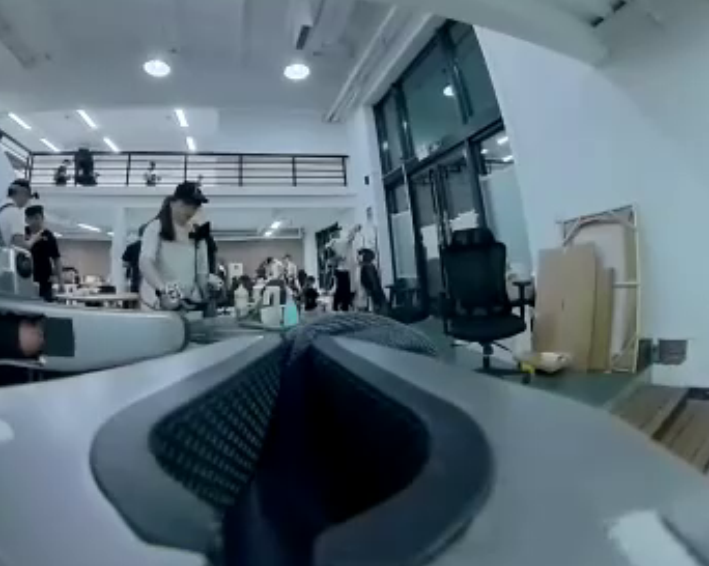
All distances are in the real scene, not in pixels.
Distance from pixel (463, 197) to pixel (345, 142)?
=> Looks like 13.2 ft.
How much further away from here is pixel (378, 220) than pixel (428, 44)?
=> Around 6.8 ft deeper.
please estimate depth for pixel (345, 142)
=> The depth is 24.0 ft.
how far away is pixel (573, 349) from the camera in this shot
=> About 8.3 ft.
Tell me the distance from the viewpoint to pixel (370, 100).
=> I'd say 20.3 ft.
In this picture, how far from the camera is pixel (463, 197)?
=> Maybe 15.0 ft.
Depth reading at pixel (214, 86)?
=> Estimated at 18.3 ft.
